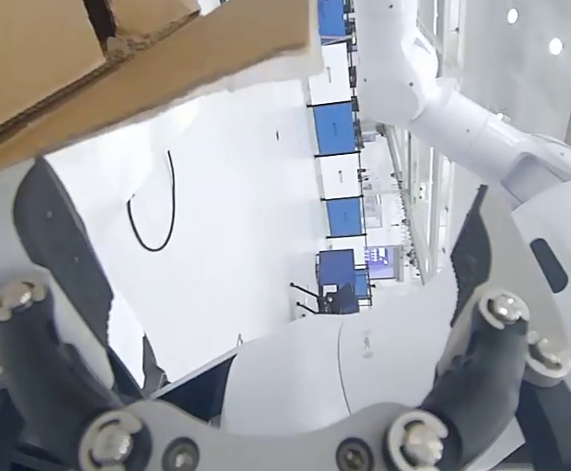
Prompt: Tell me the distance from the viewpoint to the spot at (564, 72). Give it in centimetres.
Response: 632.6 centimetres

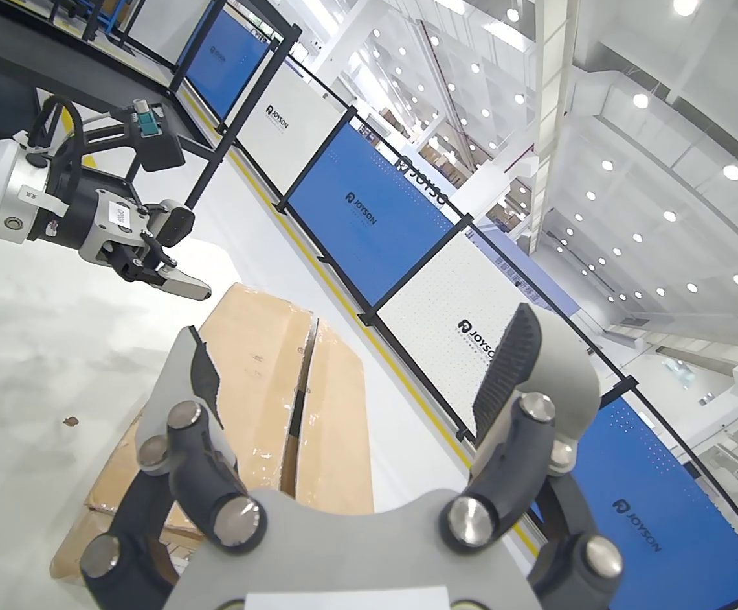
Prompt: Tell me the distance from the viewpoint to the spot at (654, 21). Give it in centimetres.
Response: 389.6 centimetres

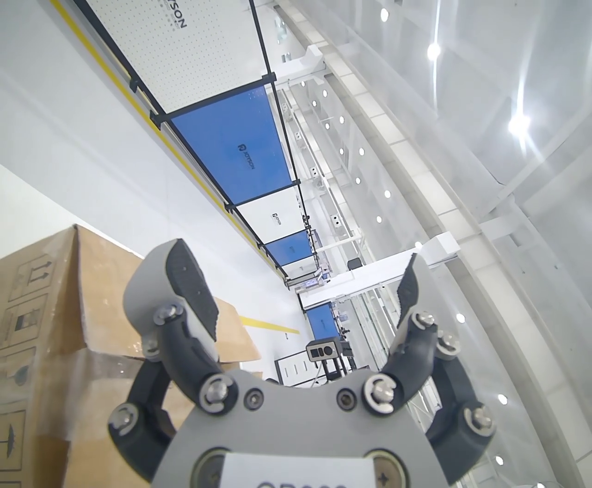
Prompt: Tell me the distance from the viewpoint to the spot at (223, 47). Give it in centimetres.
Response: 165.6 centimetres

